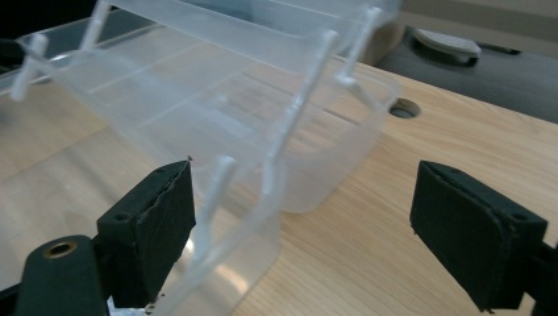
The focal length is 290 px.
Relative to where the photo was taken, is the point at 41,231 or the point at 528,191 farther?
the point at 528,191

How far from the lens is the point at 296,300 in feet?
0.747

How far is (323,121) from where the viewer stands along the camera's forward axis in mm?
388

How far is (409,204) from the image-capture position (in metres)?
0.291

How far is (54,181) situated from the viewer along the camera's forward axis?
32.0 cm

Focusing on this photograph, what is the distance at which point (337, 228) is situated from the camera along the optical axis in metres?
0.274

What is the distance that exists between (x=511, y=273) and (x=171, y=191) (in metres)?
0.087

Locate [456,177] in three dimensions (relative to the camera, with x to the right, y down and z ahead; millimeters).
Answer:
(51, 6, 82)

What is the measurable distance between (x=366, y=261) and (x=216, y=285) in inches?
5.12

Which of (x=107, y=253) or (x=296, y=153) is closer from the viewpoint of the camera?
(x=107, y=253)

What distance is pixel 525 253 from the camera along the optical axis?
0.064 meters

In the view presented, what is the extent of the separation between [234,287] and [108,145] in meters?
0.253

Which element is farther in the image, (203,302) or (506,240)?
(203,302)

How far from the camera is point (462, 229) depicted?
76 mm

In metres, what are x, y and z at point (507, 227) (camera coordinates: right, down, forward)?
(0.052, 0.016, 0.064)

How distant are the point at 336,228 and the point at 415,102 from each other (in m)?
0.256

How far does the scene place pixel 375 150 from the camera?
34.9 centimetres
